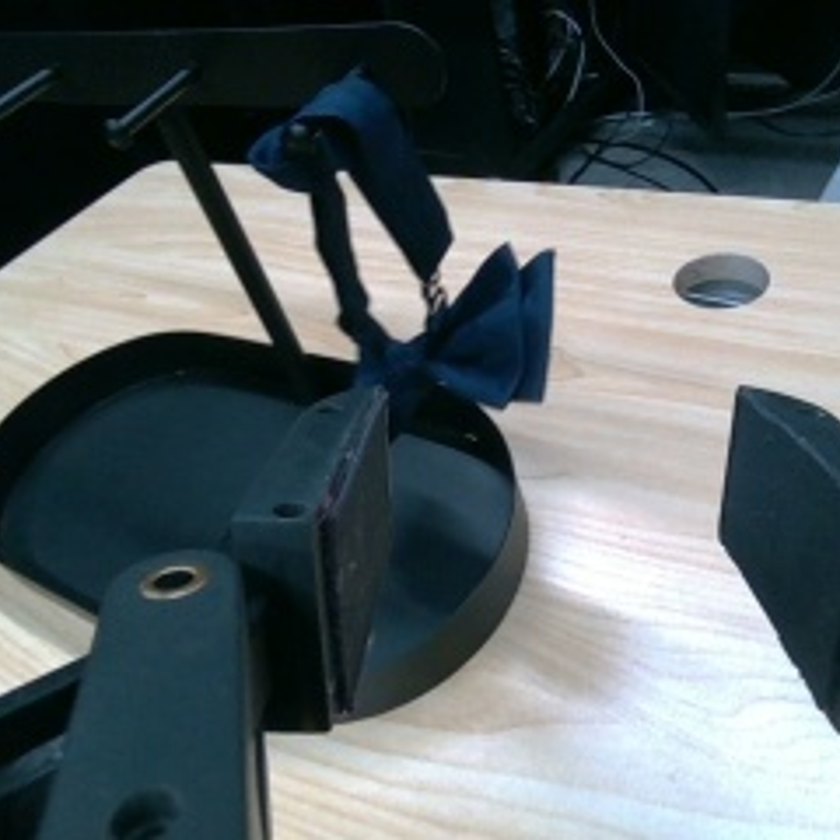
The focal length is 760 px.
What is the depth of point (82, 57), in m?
0.266
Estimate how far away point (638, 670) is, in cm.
26.4
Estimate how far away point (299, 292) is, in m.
0.486
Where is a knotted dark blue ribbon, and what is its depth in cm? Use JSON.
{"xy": [477, 351], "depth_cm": 24.6}
